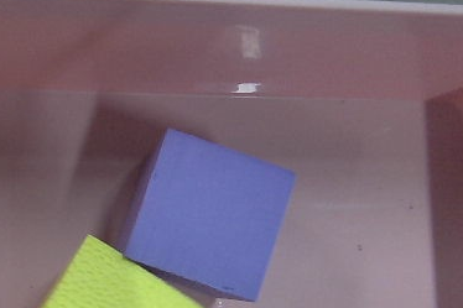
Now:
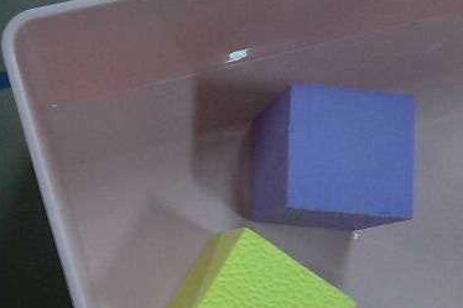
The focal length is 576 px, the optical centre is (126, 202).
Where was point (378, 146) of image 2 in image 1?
[240, 216]
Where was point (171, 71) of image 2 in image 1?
[71, 82]
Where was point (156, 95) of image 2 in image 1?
[51, 104]
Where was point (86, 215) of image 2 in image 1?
out of view
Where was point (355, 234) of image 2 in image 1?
[219, 302]
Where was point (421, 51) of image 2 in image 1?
[343, 131]
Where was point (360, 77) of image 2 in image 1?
[271, 141]
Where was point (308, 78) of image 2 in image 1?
[216, 128]
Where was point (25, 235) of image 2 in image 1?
out of view
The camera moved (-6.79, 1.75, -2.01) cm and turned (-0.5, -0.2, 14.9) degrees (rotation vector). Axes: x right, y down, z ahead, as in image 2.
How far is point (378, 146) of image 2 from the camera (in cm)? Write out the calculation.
Same point in image 1: (240, 216)
Lens distortion: small
With the camera's turn undone = (240, 216) rotated by (0.5, 0.2, -14.9) degrees = (241, 181)
Disparity in x = 241 - 378 = -137 px
Pixels from centre = 241 - 126 = 115 px
Depth = (focal length * move right - pixels from centre * move ahead) / disparity = (576 * (-6.79) - 115 * (-2.01)) / (-137) = (-3911.04 - (-231.15)) / (-137) = -3679.89 / (-137) = 26.9 cm
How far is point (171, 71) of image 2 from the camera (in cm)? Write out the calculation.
Same point in image 1: (71, 82)
Lens distortion: small
With the camera's turn undone = (71, 82) rotated by (0.5, 0.2, -14.9) degrees = (43, 95)
Disparity in x = 43 - 171 = -128 px
Pixels from centre = 43 - 126 = -83 px
Depth = (focal length * move right - pixels from centre * move ahead) / disparity = (576 * (-6.79) - (-83) * (-2.01)) / (-128) = (-3911.04 - 166.83) / (-128) = -4077.87 / (-128) = 31.9 cm
